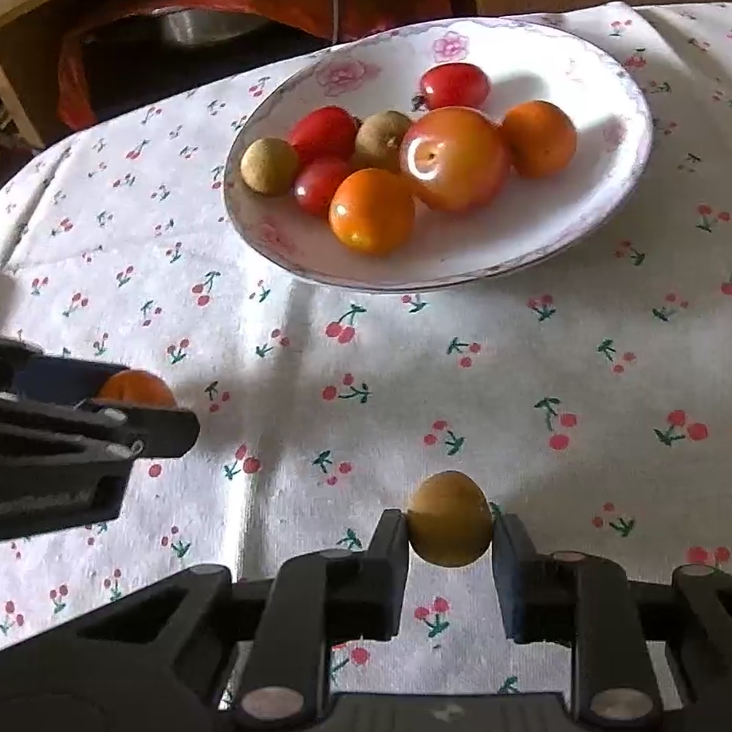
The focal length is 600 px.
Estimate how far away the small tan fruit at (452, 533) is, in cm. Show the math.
Real size ≈ 2.3 cm
Edges: (442, 472), (458, 567)
Apparent size = √((458 - 442)² + (567 - 472)²) = 96 px
Depth = focal length × real size / apparent size = 600 × 2.3 / 96 = 14.4 cm
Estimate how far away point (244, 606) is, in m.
0.085
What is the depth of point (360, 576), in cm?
9.8
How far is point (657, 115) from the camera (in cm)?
25.2
